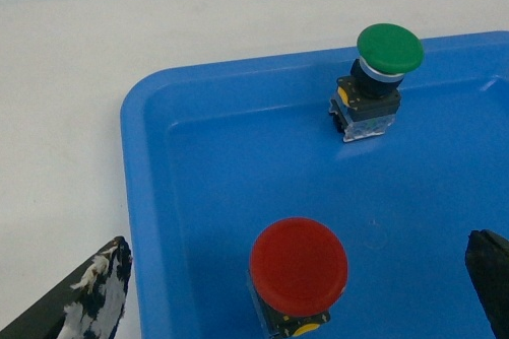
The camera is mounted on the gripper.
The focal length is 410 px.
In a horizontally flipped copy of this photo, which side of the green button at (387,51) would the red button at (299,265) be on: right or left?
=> right
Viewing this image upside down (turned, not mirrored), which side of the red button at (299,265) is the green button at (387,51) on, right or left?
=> left
